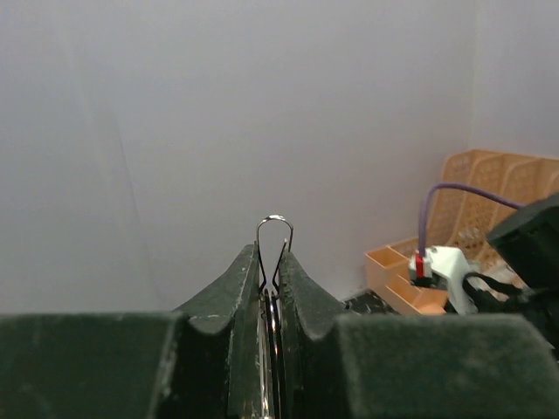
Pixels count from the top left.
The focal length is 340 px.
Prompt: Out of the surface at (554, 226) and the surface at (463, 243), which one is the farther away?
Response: The surface at (463, 243).

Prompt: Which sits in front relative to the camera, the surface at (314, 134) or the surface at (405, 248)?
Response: The surface at (314, 134).

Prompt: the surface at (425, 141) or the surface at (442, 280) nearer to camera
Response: The surface at (442, 280).

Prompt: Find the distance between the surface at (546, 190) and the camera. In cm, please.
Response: Approx. 59.5 cm.

